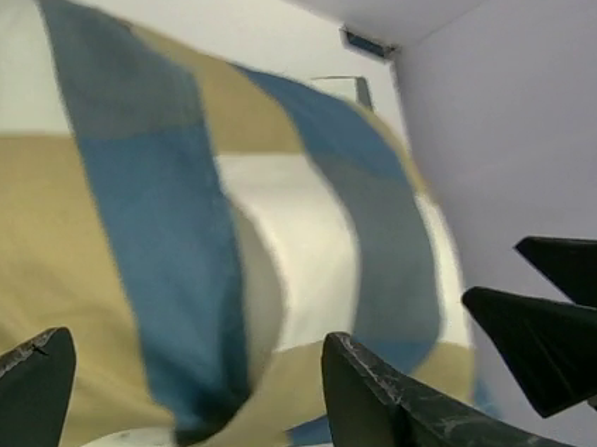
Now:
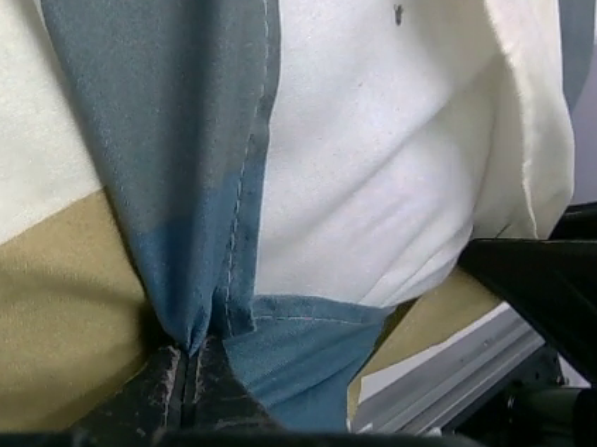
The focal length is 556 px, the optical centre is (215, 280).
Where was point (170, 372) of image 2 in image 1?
on the gripper
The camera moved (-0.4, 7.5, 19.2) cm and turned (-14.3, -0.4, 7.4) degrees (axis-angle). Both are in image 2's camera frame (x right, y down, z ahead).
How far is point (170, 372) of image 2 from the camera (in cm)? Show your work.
Match in image 1: it moves with the camera, so can't triangulate
Depth ≈ 11.0 cm
